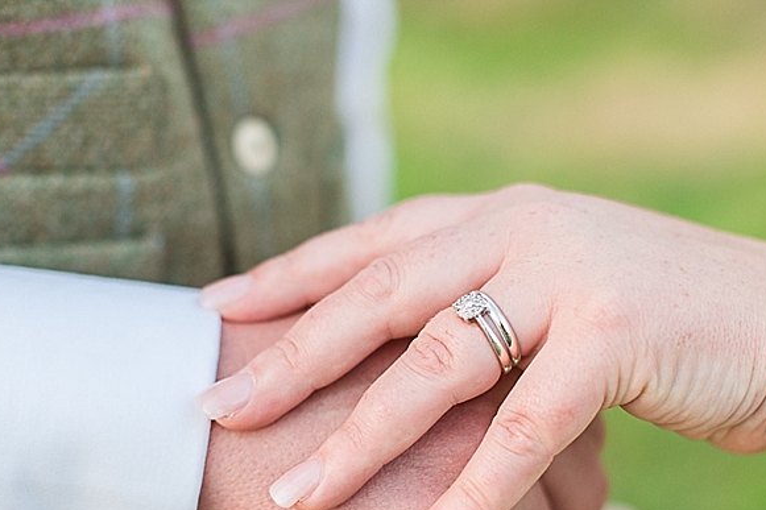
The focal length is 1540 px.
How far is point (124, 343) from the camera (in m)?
0.386
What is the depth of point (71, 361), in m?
0.379
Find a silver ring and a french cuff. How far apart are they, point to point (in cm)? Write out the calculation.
Silver ring: at (491, 326), depth ≈ 37.2 cm
French cuff: at (62, 473), depth ≈ 37.7 cm
Gap across the image ≈ 11.0 cm
Depth gap = 37.7 - 37.2 = 0.5 cm
Distance = √(gap across the image² + depth gap²) = √(11.0² + 0.5²) = 11.0 cm
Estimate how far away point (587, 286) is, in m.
0.373
